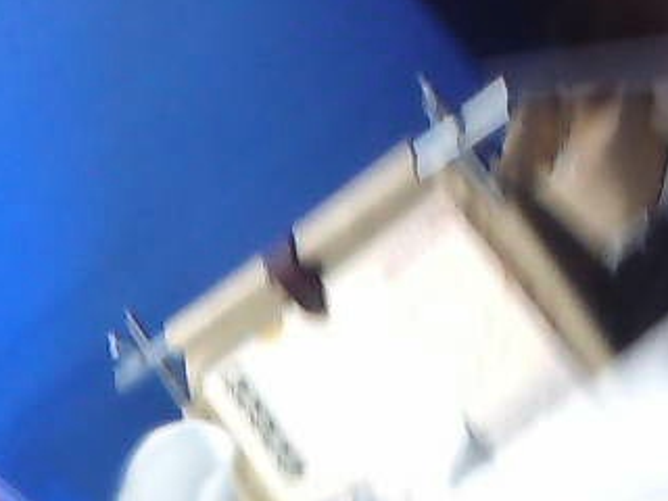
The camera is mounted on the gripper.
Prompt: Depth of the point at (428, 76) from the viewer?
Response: Roughly 65.2 centimeters.

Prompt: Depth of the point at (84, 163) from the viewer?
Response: Roughly 62.6 centimeters.

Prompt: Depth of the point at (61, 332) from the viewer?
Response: Roughly 65.2 centimeters.

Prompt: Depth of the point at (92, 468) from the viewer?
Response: Roughly 68.2 centimeters.

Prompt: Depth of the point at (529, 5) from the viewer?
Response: Roughly 34.8 centimeters.

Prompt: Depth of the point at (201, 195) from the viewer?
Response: Roughly 64.5 centimeters.

